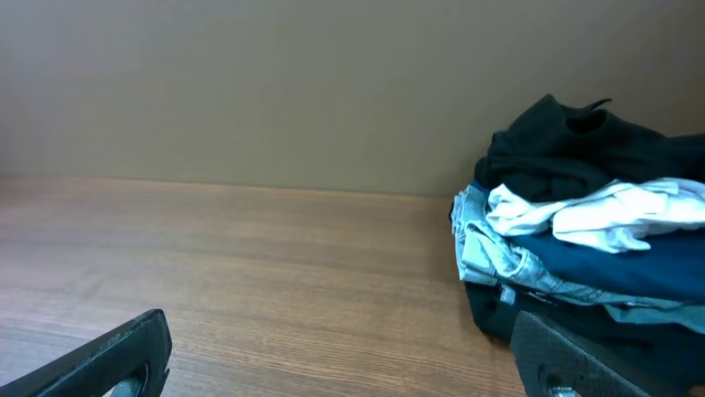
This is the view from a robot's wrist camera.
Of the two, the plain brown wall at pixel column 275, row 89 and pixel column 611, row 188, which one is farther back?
plain brown wall at pixel column 275, row 89

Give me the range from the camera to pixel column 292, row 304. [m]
0.384

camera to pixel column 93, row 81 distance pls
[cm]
64.5

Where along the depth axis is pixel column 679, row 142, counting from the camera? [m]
0.344

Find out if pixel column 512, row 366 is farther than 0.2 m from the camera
yes

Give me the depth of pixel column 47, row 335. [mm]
351

